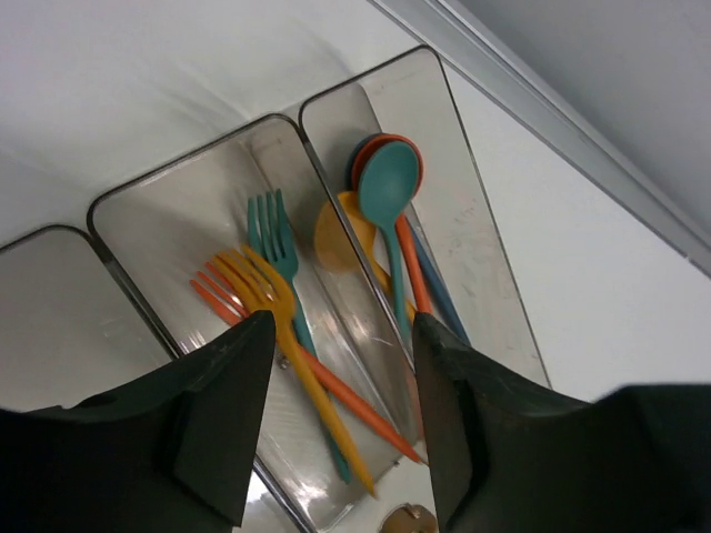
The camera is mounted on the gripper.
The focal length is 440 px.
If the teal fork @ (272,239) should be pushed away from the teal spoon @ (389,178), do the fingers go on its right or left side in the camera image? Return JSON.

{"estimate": "right"}

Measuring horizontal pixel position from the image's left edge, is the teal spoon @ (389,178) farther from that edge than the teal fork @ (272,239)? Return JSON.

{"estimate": "yes"}

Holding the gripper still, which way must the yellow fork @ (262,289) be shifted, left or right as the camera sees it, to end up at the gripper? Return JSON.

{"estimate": "right"}

